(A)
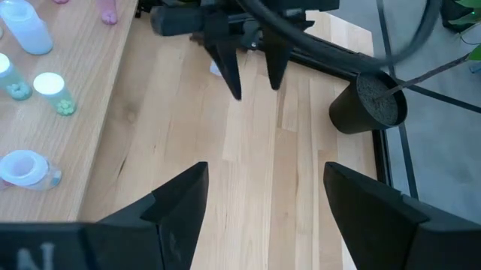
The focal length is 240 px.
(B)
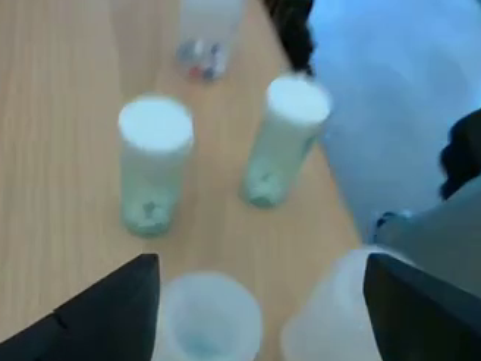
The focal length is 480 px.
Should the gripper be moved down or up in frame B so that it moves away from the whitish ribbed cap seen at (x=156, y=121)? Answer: Down
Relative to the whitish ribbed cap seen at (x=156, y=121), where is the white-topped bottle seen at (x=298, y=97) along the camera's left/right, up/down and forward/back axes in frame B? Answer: Right: 55 mm, up: 13 mm and forward: 21 mm
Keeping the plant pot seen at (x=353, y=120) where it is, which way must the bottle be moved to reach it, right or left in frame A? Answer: Right
